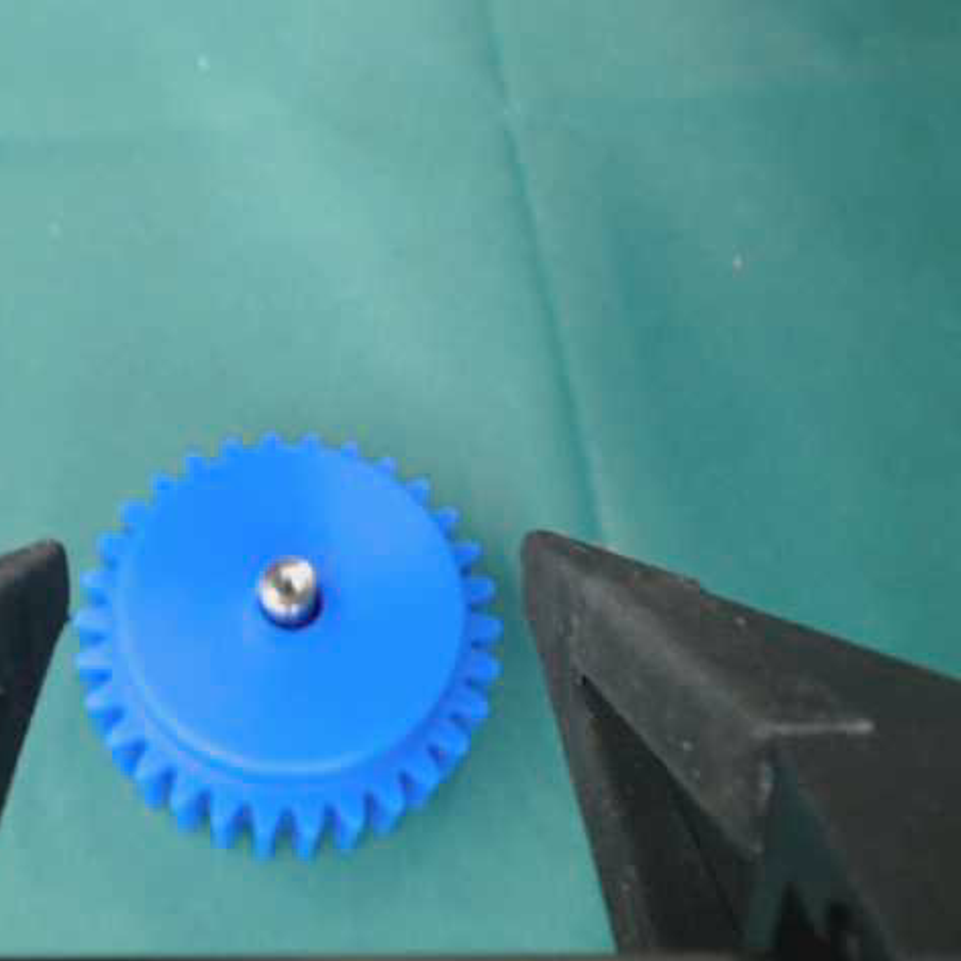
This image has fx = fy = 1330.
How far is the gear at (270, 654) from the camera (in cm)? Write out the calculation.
Actual size ≈ 9.1 cm
Endpoints: (121, 769), (455, 514)
Size in pixels = √((455 - 121)² + (769 - 514)²) = 420 px
Depth = focal length × actual size / size in pixels = 1330 × 9.1 / 420 = 28.8 cm
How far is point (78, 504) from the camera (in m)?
0.321
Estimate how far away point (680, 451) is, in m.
0.331
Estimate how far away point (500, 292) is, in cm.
34.7
